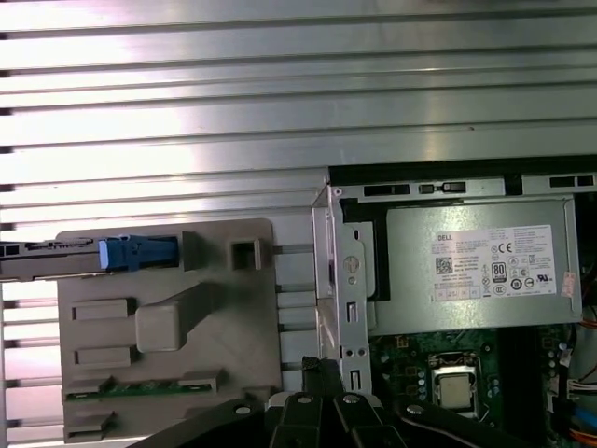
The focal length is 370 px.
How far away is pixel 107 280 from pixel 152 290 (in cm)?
4.6

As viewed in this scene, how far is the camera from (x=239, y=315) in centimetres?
37.0

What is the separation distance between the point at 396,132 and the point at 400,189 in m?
0.194

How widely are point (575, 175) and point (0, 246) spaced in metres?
0.349

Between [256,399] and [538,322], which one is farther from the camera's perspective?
[256,399]

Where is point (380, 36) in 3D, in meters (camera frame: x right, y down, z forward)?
(0.086, -0.204, 0.390)

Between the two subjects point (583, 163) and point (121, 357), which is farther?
point (121, 357)

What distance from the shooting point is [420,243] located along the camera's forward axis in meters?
0.223

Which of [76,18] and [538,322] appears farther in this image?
[76,18]

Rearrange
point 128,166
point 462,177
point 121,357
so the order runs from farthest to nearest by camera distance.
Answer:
1. point 128,166
2. point 121,357
3. point 462,177

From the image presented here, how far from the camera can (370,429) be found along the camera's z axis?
90 millimetres

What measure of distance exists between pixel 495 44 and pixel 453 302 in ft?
1.048

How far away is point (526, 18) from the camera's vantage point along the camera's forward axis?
1.294 ft

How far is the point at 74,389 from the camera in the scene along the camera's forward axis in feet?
1.116

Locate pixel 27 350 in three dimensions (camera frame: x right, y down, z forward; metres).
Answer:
(-0.275, 0.124, 0.370)

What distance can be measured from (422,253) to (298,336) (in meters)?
0.194

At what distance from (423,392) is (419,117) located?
278mm

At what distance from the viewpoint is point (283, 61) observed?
38.6cm

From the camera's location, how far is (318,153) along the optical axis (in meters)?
0.384

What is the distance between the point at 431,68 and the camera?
15.37 inches

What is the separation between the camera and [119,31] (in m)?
0.383

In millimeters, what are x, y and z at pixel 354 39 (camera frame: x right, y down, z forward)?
(58, -200, 389)

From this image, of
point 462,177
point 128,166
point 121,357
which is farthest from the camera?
point 128,166
